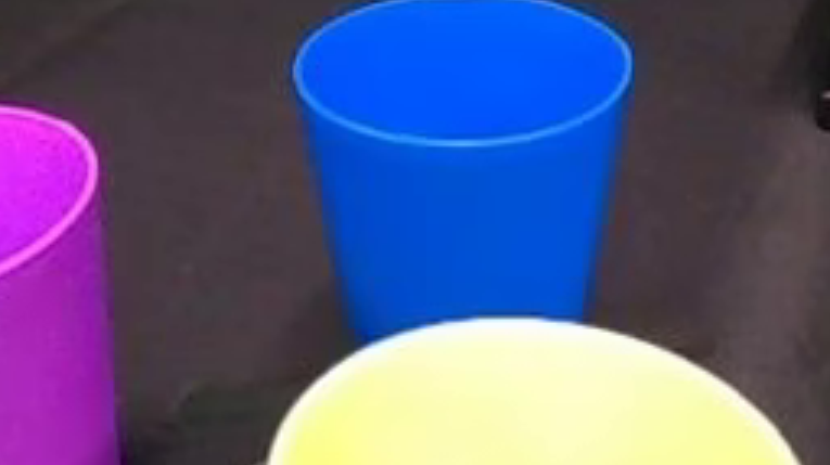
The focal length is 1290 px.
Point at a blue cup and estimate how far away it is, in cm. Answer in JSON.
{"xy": [460, 108], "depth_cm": 27.8}
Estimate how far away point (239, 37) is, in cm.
44.9
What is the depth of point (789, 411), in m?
0.276
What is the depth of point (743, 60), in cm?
41.7
